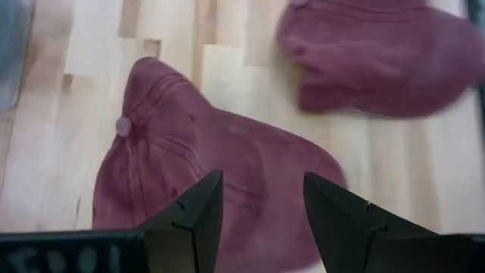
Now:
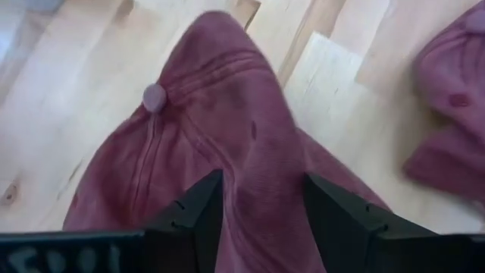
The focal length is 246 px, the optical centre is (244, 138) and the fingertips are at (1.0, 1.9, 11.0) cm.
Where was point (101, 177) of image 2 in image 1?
[107, 190]
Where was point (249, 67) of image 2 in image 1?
[173, 83]
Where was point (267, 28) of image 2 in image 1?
[172, 55]
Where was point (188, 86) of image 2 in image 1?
[142, 110]
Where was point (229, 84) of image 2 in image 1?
[166, 98]
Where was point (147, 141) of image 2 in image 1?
[129, 157]
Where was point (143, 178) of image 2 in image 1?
[135, 180]
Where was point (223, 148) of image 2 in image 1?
[179, 139]
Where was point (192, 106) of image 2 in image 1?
[151, 121]
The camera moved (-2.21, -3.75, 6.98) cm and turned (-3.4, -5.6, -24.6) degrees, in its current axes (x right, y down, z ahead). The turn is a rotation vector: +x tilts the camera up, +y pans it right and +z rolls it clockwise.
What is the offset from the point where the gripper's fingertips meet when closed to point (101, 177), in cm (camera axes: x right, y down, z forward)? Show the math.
Match in image 1: (107, 190)
Lens distortion: small
Without the rotation = (107, 190) rotated by (3.4, 5.6, 24.6) degrees = (131, 120)
Disparity in y = 120 - 177 = -57 px
Pixels from centre = 120 - 138 = -18 px
Depth = (focal length · move down - pixels from centre · move ahead) / disparity = (246 · (-3.75) - (-18) · 6.98) / (-57) = (-922.5 - (-125.64)) / (-57) = -796.86 / (-57) = 14.0 cm
Right of the camera = (x - centre x) · depth / focal length = (101 - 244) · 14.0 / 246 = -8.1 cm
Down from the camera = (y - centre y) · depth / focal length = (177 - 138) · 14.0 / 246 = 2.2 cm
Offset = (right, down, depth) - fingertips = (-8.1, 2.2, 14.0) - (1.0, 1.9, 11.0) = (-9.1, 0.3, 3.0) cm
Would closing now pinch that exact spot? no
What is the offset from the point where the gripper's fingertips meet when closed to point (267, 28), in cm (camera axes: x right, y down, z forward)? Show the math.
Match in image 1: (172, 55)
Lens distortion: small
Without the rotation = (172, 55) rotated by (3.4, 5.6, 24.6) degrees = (239, 23)
Disparity in x = 239 - 267 = -28 px
Pixels from centre = 239 - 244 = -5 px
Depth = (focal length · move right - pixels from centre · move ahead) / disparity = (246 · (-2.21) - (-5) · 6.98) / (-28) = (-543.66 - (-34.9)) / (-28) = -508.76 / (-28) = 18.2 cm
Right of the camera = (x - centre x) · depth / focal length = (267 - 244) · 18.2 / 246 = 1.7 cm
Down from the camera = (y - centre y) · depth / focal length = (28 - 138) · 18.2 / 246 = -8.1 cm
Offset = (right, down, depth) - fingertips = (1.7, -8.1, 18.2) - (1.0, 1.9, 11.0) = (0.7, -10.0, 7.2) cm
Would closing now pinch that exact spot? no
